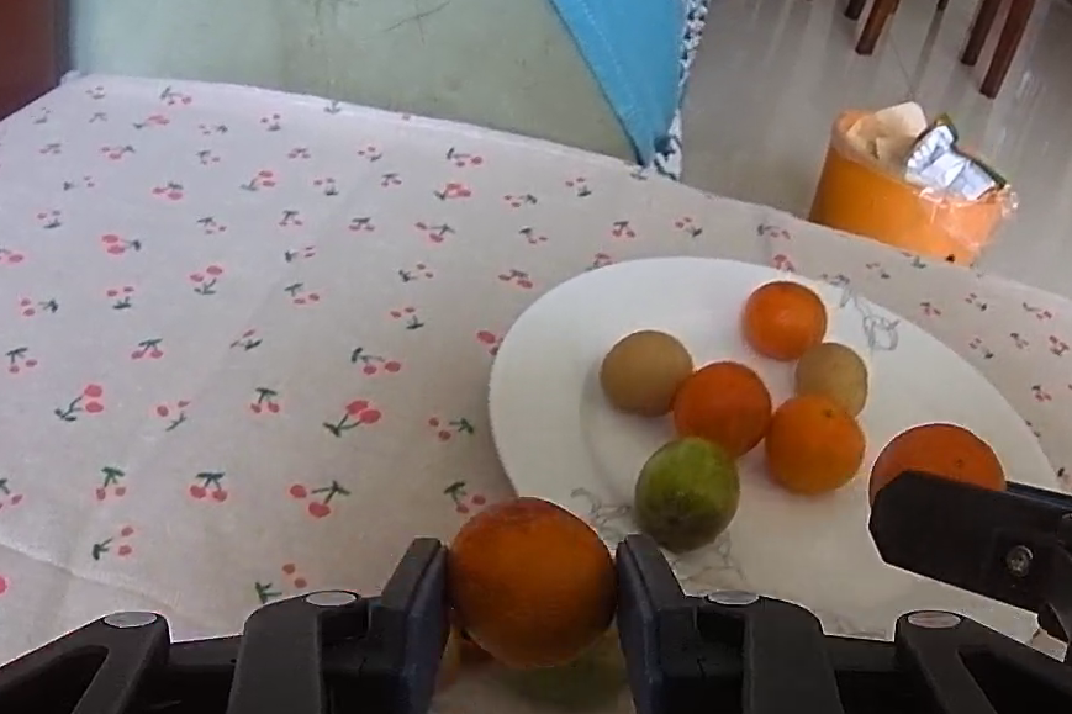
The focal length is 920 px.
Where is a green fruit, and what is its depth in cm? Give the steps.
Pixel: (688, 493)
Edge pixels: (640, 470), (733, 517)
Apparent size = sqrt((733 - 640)^2 + (517 - 470)^2) = 104 px
Physical size: about 2.9 cm
Distance = focal length * physical size / apparent size = 920 * 2.9 / 104 = 25.7 cm
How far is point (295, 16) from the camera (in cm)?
42.4
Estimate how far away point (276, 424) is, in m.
0.270
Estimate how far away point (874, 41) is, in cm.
200.4
